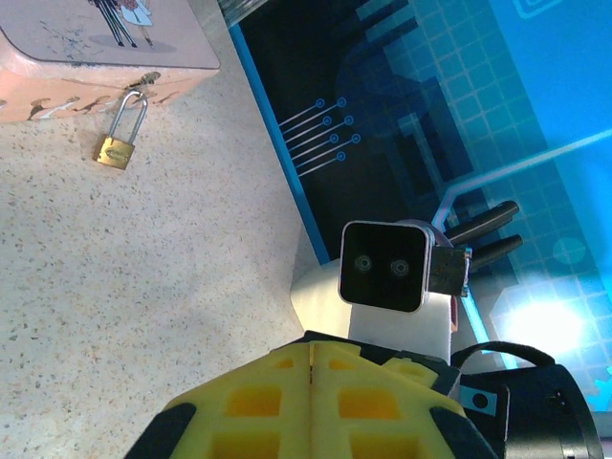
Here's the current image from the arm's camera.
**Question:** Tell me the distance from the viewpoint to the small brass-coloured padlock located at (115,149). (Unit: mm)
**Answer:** 336 mm

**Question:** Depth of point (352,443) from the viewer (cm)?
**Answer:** 5.7 cm

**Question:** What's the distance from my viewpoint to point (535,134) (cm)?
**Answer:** 58.1 cm

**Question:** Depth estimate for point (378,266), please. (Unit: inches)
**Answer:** 6.9 in

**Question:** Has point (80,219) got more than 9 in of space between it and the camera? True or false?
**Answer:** true

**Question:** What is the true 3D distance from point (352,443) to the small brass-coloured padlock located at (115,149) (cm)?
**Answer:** 34.9 cm

